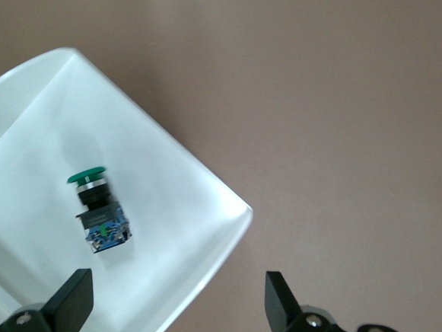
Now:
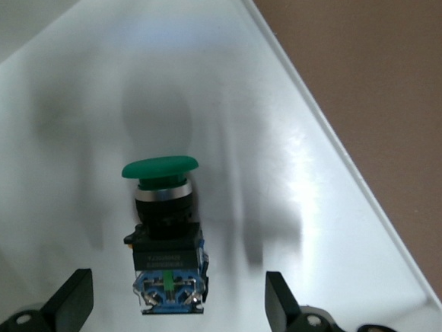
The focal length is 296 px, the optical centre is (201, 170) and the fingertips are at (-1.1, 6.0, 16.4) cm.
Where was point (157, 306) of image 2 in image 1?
[101, 246]
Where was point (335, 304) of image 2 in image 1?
[196, 228]
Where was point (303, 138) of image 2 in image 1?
[160, 146]
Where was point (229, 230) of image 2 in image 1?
[134, 201]
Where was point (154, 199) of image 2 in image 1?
[85, 189]
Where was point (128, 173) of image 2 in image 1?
[70, 180]
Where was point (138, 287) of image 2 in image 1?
[88, 239]
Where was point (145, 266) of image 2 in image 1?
[89, 225]
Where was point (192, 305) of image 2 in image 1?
[118, 240]
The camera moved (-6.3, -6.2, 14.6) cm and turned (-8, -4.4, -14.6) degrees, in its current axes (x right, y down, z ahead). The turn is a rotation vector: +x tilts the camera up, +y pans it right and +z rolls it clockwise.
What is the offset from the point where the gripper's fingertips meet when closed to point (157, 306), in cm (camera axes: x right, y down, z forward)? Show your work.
Match in image 1: (101, 246)
Lens distortion: small
With the camera's turn undone = (101, 246) rotated by (8, 4.4, 14.6) degrees = (117, 179)
Parallax in y = 179 - 306 = -127 px
Pixels from centre = 179 - 170 = 9 px
Depth = (focal length × move down - pixels from centre × move ahead) / parallax = (296 × (-6.2) - 9 × 14.6) / (-127) = (-1835.2 - 131.4) / (-127) = -1966.6 / (-127) = 15.5 cm
Right of the camera = (x - centre x) × depth / focal length = (157 - 201) × 15.5 / 296 = -2.3 cm
Down from the camera = (y - centre y) × depth / focal length = (306 - 170) × 15.5 / 296 = 7.1 cm
From the fingertips = (right, down, depth) - fingertips = (-2.3, 7.1, 15.5) - (-1.1, 6.0, 16.4) = (-1.2, 1.1, -0.9) cm
Is that point where the fingertips would close? maybe
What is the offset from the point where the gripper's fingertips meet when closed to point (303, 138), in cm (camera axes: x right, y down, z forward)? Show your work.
Match in image 1: (160, 146)
Lens distortion: small
With the camera's turn undone = (160, 146) rotated by (8, 4.4, 14.6) degrees = (195, 97)
Parallax in x = 195 - 303 = -108 px
Pixels from centre = 195 - 201 = -6 px
Depth = (focal length × move right - pixels from centre × move ahead) / parallax = (296 × (-6.3) - (-6) × 14.6) / (-108) = (-1864.8 - (-87.6)) / (-108) = -1777.2 / (-108) = 16.5 cm
Right of the camera = (x - centre x) × depth / focal length = (303 - 201) × 16.5 / 296 = 5.7 cm
Down from the camera = (y - centre y) × depth / focal length = (138 - 170) × 16.5 / 296 = -1.8 cm
From the fingertips = (right, down, depth) - fingertips = (5.7, -1.8, 16.5) - (-1.1, 6.0, 16.4) = (6.8, -7.8, 0.1) cm
Is that point where the fingertips would close? no
